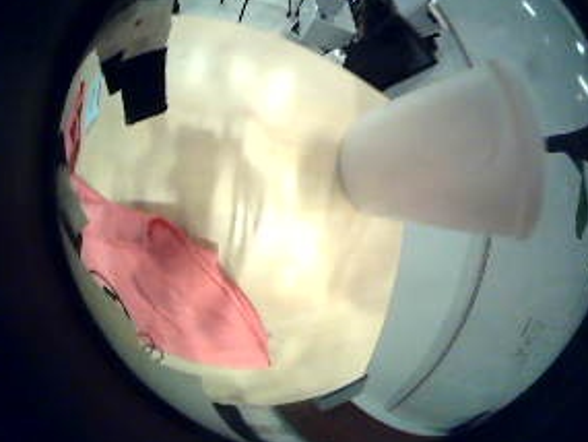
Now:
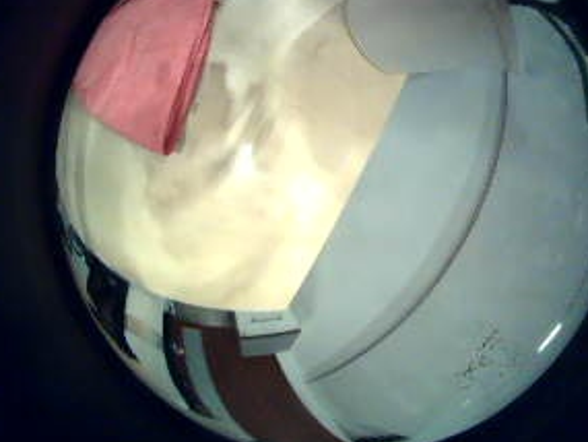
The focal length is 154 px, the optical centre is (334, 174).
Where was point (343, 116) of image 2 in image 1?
[370, 270]
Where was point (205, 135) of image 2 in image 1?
[284, 340]
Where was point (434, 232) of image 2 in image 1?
[457, 267]
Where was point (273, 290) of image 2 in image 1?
[350, 371]
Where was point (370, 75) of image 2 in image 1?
[380, 224]
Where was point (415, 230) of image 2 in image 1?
[441, 270]
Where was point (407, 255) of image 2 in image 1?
[440, 291]
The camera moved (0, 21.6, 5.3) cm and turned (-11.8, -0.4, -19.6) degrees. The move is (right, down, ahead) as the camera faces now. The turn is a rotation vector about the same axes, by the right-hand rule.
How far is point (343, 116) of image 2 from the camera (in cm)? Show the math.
In image 1: (370, 270)
Lens distortion: too large to triangulate
Estimated depth: about 22.1 cm
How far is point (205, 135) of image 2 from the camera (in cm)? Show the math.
In image 1: (284, 340)
Lens distortion: too large to triangulate
Estimated depth: about 13.9 cm
